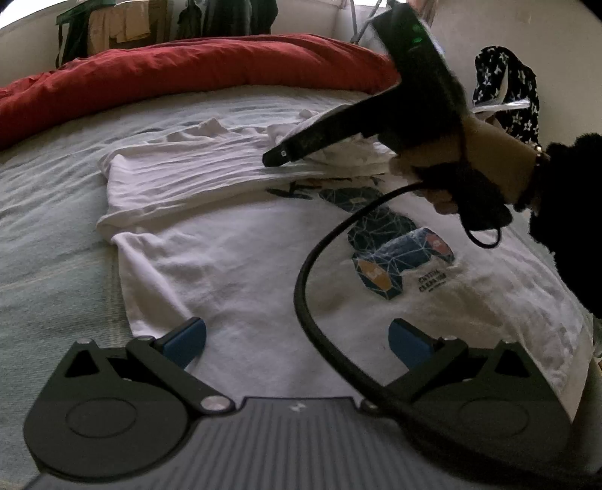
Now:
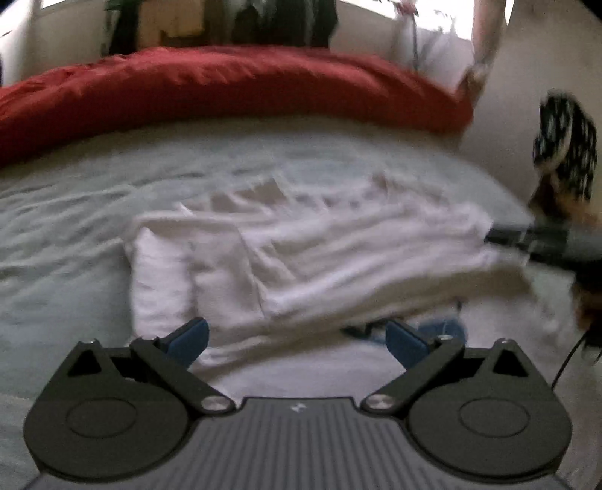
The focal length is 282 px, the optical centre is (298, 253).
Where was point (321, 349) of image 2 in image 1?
[253, 202]
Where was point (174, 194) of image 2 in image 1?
[138, 140]
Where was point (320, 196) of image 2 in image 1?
[253, 127]
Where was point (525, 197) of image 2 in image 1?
hidden
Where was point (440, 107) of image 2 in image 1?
[371, 68]
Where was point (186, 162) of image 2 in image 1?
[146, 124]
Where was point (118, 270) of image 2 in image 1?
[97, 186]
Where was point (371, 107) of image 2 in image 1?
[304, 73]
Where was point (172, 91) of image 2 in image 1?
[129, 77]
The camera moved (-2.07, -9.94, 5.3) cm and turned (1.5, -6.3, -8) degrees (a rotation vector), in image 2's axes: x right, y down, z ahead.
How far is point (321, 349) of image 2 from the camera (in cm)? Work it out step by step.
Same point in image 1: (253, 202)
Lens distortion: small
Corrected for the turn = (253, 202) rotated by (-1.5, 6.3, 8) degrees = (291, 207)
Shift in y = 207 - 349 = -142 px
Pixels from centre = 207 - 253 = -46 px
Depth = (focal length × move down - pixels from centre × move ahead) / shift = (282 × (-9.94) - (-46) × 5.3) / (-142) = (-2803.08 - (-243.8)) / (-142) = -2559.28 / (-142) = 18.0 cm
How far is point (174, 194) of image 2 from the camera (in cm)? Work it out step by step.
Same point in image 1: (138, 140)
Lens distortion: too large to triangulate
Estimated depth ≈ 27.4 cm
